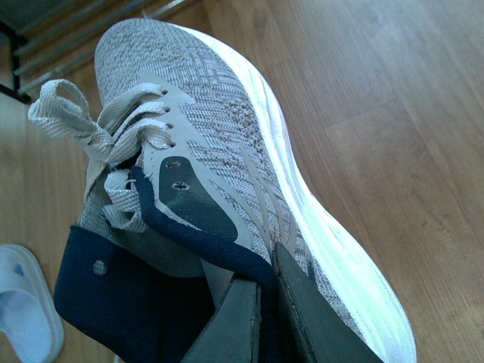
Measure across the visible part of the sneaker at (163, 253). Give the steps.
Actual size: about 12.5 cm
Edge pixels: (62, 315), (298, 172)
Size in the image = sqrt((298 - 62)^2 + (315 - 172)^2) = 276 px
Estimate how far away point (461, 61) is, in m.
0.447
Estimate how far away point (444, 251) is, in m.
0.395
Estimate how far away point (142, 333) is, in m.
0.118
